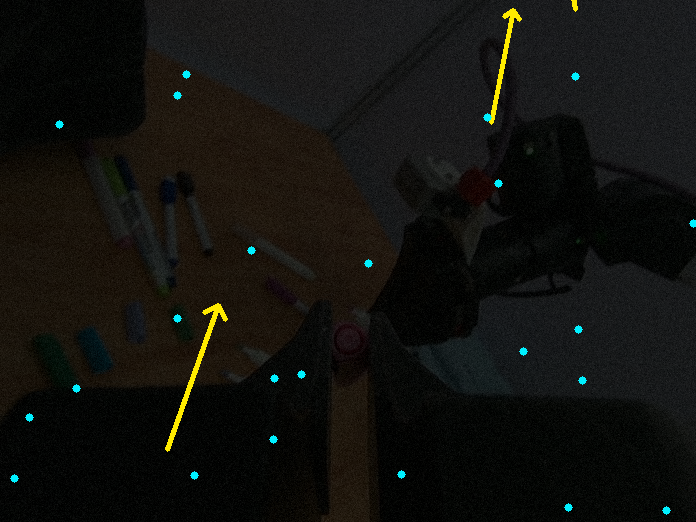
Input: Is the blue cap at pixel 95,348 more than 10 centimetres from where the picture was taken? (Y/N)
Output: Y
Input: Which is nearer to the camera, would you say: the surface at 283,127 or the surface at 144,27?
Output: The closer one is the surface at 144,27.
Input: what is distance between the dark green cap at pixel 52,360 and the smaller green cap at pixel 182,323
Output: Straight line: 10.0 centimetres.
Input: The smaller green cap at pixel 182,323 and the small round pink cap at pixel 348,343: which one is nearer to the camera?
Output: The small round pink cap is closer to the camera.
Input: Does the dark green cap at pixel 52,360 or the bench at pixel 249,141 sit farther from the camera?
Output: Looks like the bench.
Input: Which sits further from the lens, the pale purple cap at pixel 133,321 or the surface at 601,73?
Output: Looks like the surface at 601,73.
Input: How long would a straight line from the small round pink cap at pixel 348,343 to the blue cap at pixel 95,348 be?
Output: Roughly 22.9 centimetres.
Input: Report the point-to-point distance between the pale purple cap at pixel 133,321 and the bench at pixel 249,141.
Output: Just about 40.0 centimetres.
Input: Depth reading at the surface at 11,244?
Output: 28.2 centimetres, roughly.
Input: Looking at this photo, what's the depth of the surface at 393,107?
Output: It's 92.2 centimetres away.
